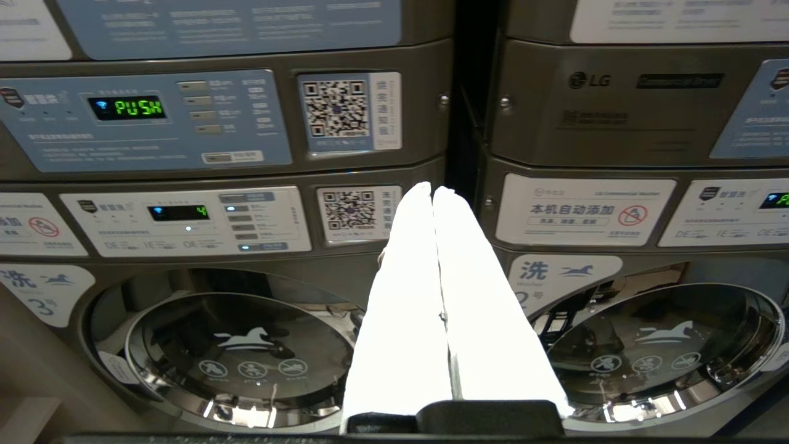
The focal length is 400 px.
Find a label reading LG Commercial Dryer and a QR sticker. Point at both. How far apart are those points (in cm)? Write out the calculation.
Label reading LG Commercial Dryer: at (560, 211), depth ≈ 49.3 cm
QR sticker: at (335, 97), depth ≈ 40.2 cm
Offset in the image plane ≈ 28.4 cm
Depth offset = 49.3 − 40.2 = 9.1 cm
Straight-line distance = √(offset in the image plane² + depth offset²) = √(28.4² + 9.1²) = 29.8 cm
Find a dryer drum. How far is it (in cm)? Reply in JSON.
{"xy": [675, 344], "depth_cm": 70.4}
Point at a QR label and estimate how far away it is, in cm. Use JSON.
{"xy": [357, 208], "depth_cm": 49.5}
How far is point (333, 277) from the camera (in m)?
0.572
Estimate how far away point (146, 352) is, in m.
0.721
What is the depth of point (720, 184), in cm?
45.9
